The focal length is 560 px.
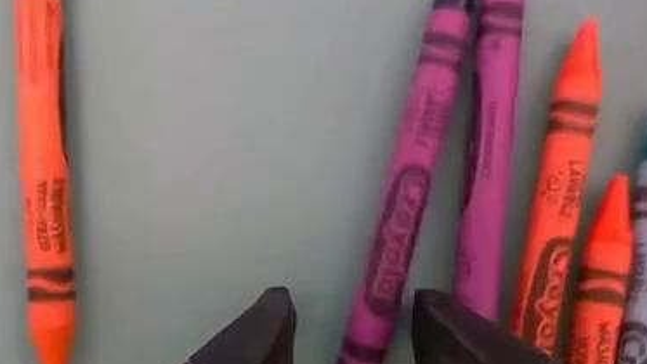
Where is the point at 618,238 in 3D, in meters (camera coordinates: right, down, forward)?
(0.059, 0.011, 0.114)

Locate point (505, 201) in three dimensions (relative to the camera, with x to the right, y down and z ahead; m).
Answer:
(0.036, 0.004, 0.112)

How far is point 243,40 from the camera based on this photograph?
12.4 centimetres

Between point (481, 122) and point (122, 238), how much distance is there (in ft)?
0.256

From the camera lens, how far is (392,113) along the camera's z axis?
0.123 m

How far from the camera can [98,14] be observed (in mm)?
122

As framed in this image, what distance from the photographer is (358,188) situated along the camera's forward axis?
4.78 inches

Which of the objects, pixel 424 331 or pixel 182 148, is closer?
pixel 424 331

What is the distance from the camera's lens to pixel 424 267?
0.392ft

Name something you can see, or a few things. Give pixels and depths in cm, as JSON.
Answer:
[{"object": "purple crayon", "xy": [403, 200], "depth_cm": 11.1}]

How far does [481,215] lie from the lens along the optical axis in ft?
0.363

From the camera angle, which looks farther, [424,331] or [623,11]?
[623,11]

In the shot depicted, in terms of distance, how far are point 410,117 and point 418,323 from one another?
1.60 inches

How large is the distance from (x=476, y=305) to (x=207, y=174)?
0.061 metres

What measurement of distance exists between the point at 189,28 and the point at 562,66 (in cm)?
7.9

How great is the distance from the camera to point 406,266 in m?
0.110

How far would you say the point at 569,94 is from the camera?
11.6cm
